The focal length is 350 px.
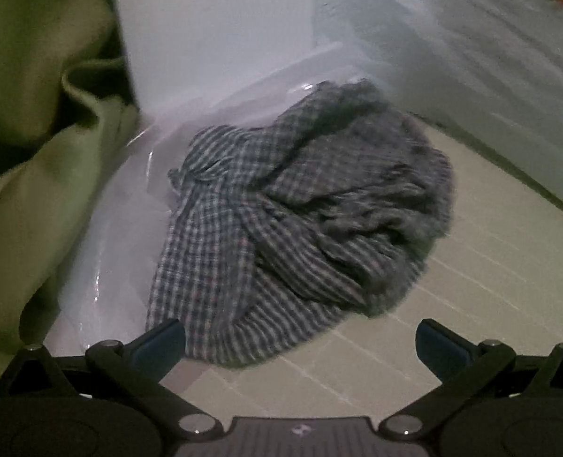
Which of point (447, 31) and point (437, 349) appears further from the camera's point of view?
point (447, 31)

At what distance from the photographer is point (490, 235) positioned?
0.372m

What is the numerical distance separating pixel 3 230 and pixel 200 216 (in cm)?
19.8

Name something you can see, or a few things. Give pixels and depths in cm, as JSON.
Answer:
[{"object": "white board", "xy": [207, 1], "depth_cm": 37.8}, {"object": "gridded green mat", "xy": [512, 268], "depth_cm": 33.9}, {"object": "crumpled blue-and-white checked shirt", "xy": [300, 221], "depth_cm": 33.6}]

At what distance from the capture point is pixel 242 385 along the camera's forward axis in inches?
10.07

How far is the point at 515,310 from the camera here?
0.303 meters

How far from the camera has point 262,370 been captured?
0.265 m

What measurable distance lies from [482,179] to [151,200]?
1.448ft

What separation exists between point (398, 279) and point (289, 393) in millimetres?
138

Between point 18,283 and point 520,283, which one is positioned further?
point 520,283

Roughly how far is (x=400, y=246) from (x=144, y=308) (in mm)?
243

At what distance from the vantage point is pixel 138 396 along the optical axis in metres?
0.067

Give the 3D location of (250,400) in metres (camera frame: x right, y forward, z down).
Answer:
(-0.024, 0.248, 0.134)

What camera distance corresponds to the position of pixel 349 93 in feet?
1.207

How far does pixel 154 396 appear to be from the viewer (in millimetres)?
68

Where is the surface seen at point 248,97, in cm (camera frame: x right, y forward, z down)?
(-4.5, 44.8, -17.7)

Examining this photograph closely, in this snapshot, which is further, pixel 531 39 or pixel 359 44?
pixel 359 44

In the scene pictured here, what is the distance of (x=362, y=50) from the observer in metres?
0.528
